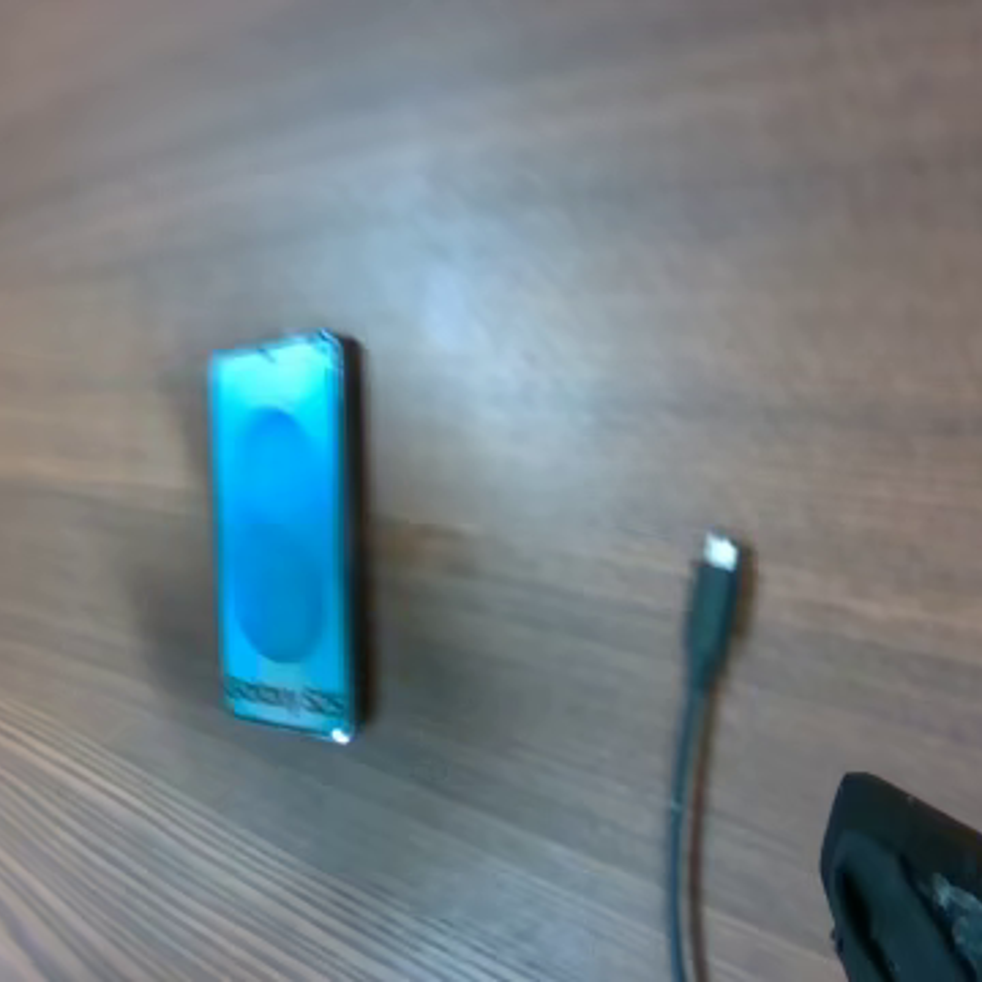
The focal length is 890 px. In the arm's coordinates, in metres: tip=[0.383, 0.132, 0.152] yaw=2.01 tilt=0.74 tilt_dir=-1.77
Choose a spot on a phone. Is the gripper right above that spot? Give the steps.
Phone: at (285, 391)
Going straight down, the gripper lands at: (785, 619)
Gap right in the image: about -0.174 m
Gap up in the image: about 0.067 m
Image right, in the arm's axes = (cos(yaw), sin(yaw)) = (cos(2.01), sin(2.01)) = (-0.425, 0.905)
Image up, in the arm's axes = (-sin(yaw), cos(yaw)) = (-0.905, -0.425)
Move = gap right * image right + gap up * image up = -0.174 * (-0.425, 0.905) + 0.067 * (-0.905, -0.425) = (0.013, -0.186) m
New position = tip + move = (0.383, 0.132) + (0.013, -0.186) = (0.396, -0.054) m
Length of the move = sqrt(0.013^2 + (-0.186)^2) = 0.186 m
Lined up (within 0.02 m)? 0.186 >= 0.02, so no
